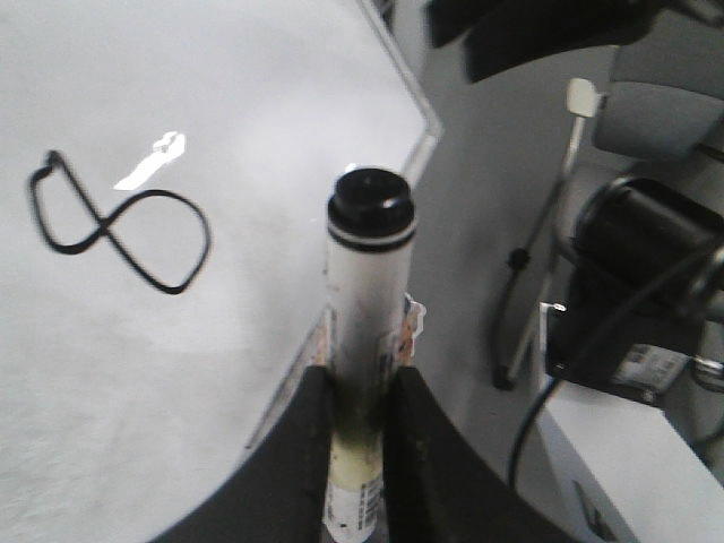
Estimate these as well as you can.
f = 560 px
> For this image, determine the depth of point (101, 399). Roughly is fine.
~22 cm
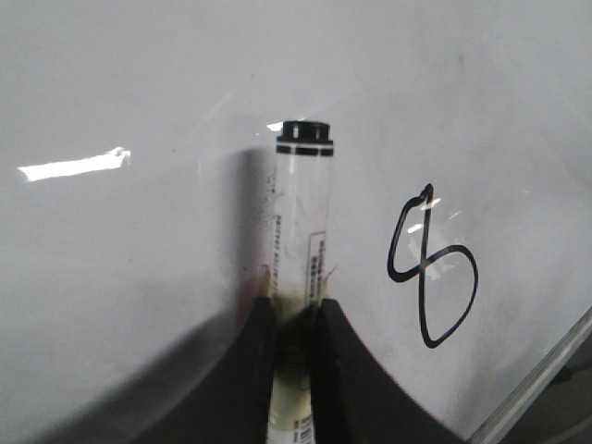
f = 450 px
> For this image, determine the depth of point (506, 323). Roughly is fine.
~27 cm
